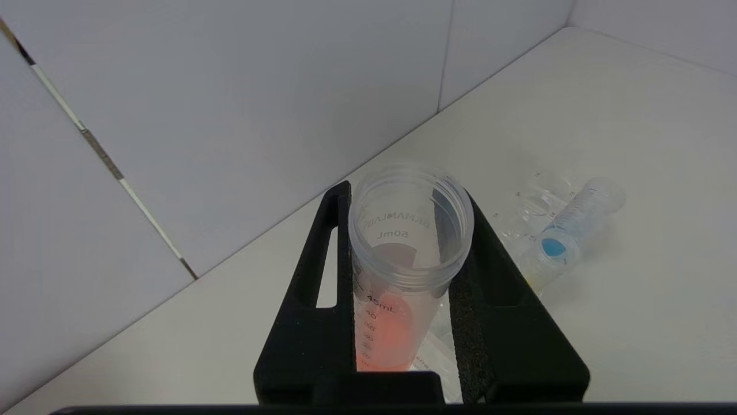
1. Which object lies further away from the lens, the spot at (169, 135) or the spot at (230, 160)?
the spot at (230, 160)
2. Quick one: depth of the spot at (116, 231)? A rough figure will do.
approx. 0.30 m
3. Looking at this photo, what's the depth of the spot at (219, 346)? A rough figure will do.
approx. 0.35 m
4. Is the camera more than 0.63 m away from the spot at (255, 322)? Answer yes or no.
no
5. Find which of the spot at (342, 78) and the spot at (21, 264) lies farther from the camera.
the spot at (342, 78)
